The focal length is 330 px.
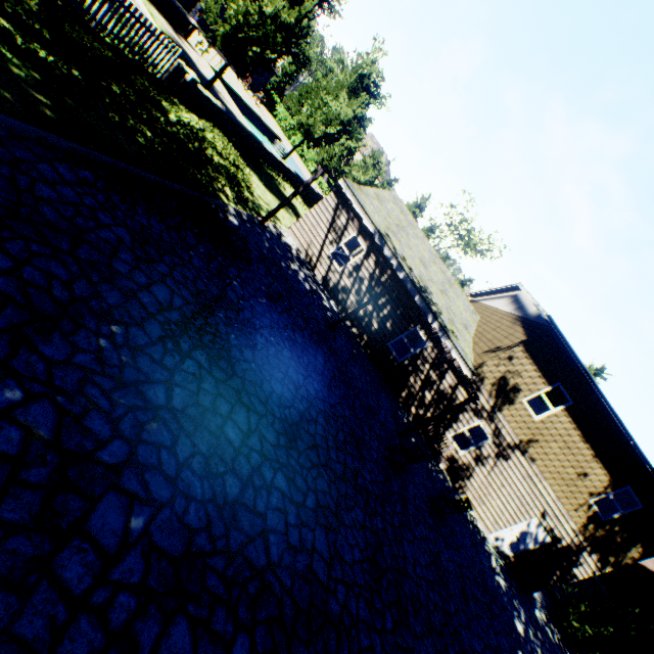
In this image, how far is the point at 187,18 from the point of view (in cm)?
2041

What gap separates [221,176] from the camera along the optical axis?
1168cm

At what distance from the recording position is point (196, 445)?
4469 millimetres

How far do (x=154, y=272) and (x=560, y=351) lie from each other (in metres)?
14.7

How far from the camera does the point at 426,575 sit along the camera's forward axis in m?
7.91

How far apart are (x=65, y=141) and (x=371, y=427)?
9.87 meters

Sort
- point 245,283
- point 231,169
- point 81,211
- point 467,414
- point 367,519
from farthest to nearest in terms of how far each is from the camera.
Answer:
point 467,414, point 231,169, point 245,283, point 367,519, point 81,211

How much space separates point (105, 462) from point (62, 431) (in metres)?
0.51

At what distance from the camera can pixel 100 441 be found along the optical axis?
3.47m

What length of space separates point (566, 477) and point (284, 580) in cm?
1459

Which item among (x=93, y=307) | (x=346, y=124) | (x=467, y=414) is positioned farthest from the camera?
(x=346, y=124)

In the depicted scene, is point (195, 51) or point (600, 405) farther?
point (195, 51)

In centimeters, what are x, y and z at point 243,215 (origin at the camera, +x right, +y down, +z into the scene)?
(-289, -389, 1136)

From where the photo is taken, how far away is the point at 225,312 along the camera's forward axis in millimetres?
6953

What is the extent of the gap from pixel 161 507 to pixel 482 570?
12806 millimetres

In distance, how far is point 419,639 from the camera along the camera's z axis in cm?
625

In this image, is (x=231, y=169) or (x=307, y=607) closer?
(x=307, y=607)

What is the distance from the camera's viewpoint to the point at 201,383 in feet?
17.1

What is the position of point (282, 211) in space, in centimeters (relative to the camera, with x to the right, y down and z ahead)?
(-231, -603, 1700)

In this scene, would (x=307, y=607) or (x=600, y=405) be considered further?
(x=600, y=405)

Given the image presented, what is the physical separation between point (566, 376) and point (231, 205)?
14.5 metres

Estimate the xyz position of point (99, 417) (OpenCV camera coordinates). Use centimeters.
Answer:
(-251, 100, 361)

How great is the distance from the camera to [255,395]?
6.21 meters
